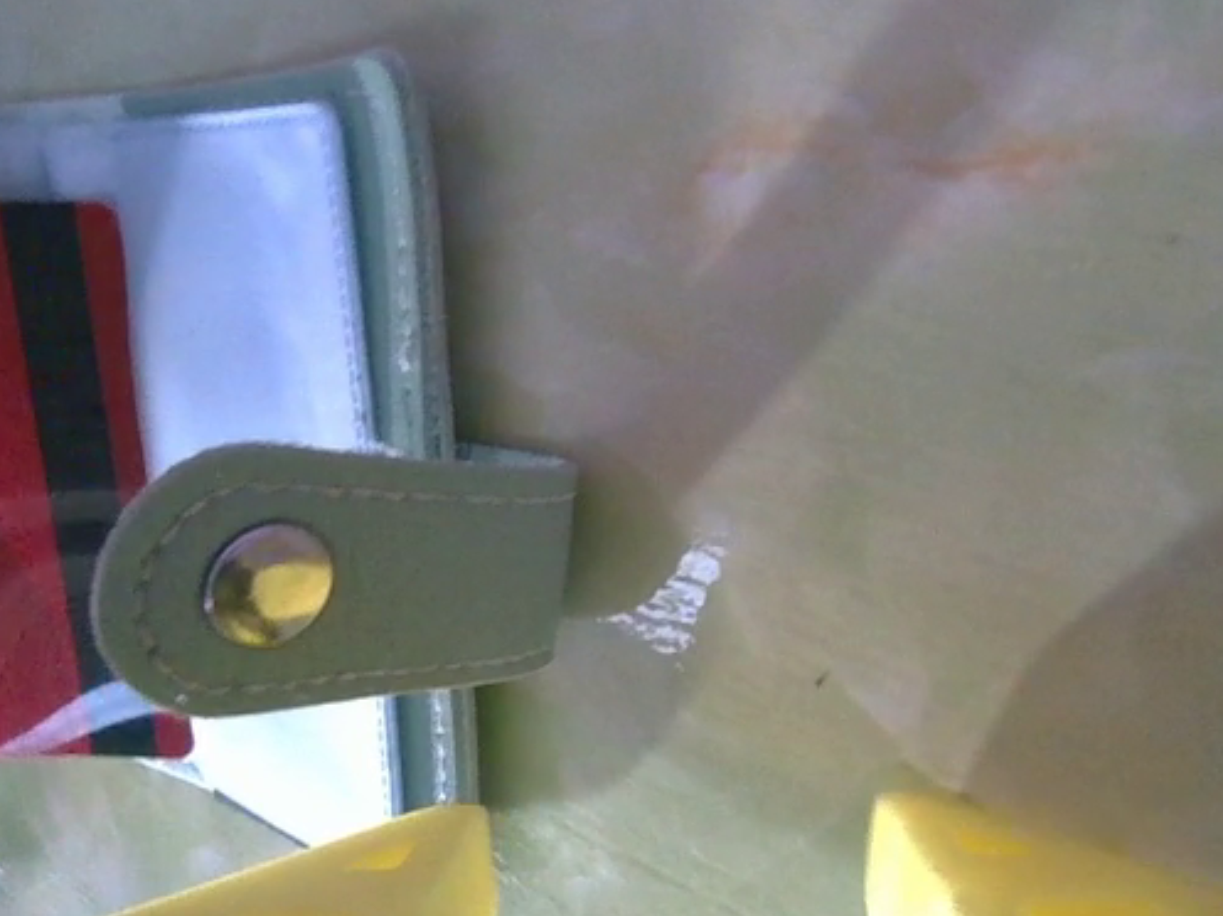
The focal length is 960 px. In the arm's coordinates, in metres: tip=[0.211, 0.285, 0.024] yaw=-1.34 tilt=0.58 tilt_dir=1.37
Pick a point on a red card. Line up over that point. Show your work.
Red card: at (3, 407)
Spot straight below the gripper: (740, 786)
Offset right in the image ≈ -0.106 m
Offset up in the image ≈ 0.038 m
Image right, in the arm's axes = (cos(yaw), sin(yaw)) = (cos(-1.34), sin(-1.34)) = (0.229, -0.973)
Image up, in the arm's axes = (-sin(yaw), cos(yaw)) = (0.973, 0.229)
Move = offset right × image right + offset up × image up = -0.106 × (0.229, -0.973) + 0.038 × (0.973, 0.229) = (0.013, 0.112) m
New position = tip + move = (0.211, 0.285) + (0.013, 0.112) = (0.224, 0.397) m
Length of the move = √(0.013² + 0.112²) = 0.113 m
Lined up already (within 0.02 m)? 0.113 ≥ 0.02, so no
